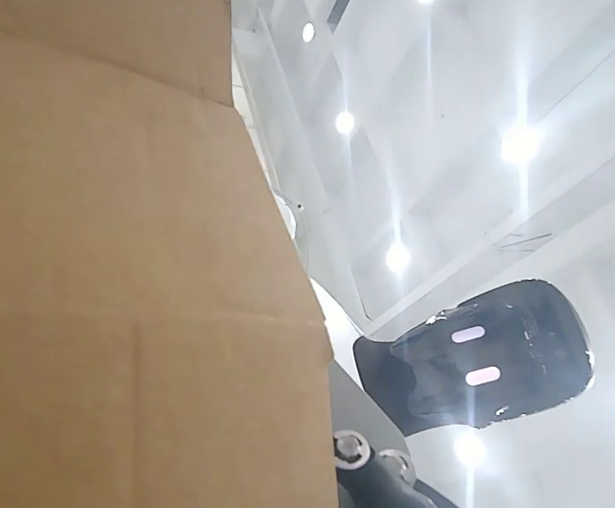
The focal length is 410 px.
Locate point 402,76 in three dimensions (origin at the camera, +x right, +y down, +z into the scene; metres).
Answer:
(1.086, -1.995, 5.146)

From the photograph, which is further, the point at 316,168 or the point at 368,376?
the point at 316,168

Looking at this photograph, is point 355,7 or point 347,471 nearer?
point 347,471

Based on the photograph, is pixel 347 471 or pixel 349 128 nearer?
pixel 347 471

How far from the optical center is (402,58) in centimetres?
514.8

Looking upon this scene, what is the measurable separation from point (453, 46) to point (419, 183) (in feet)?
4.633

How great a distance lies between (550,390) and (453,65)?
16.479 ft

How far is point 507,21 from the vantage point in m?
4.452

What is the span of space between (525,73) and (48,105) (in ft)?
16.711

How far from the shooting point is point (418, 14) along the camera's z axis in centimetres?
502.5

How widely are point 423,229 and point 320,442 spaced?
510.5cm

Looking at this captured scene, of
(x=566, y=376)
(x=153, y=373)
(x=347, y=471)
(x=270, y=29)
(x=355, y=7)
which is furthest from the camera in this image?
(x=270, y=29)

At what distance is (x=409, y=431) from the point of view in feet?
1.643

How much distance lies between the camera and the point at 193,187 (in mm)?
86

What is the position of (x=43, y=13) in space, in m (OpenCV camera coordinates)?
(-0.057, -0.052, 0.095)

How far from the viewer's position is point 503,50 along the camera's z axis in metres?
4.493

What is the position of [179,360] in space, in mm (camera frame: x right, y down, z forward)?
(-20, 16, 61)

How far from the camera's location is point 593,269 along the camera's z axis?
12.858 ft

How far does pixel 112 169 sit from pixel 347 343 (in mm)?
390

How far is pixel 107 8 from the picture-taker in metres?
0.103

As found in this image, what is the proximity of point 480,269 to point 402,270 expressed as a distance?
0.915 m

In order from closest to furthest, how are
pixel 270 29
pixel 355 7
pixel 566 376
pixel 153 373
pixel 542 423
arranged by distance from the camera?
pixel 153 373
pixel 566 376
pixel 542 423
pixel 355 7
pixel 270 29

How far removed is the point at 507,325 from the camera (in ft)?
1.521
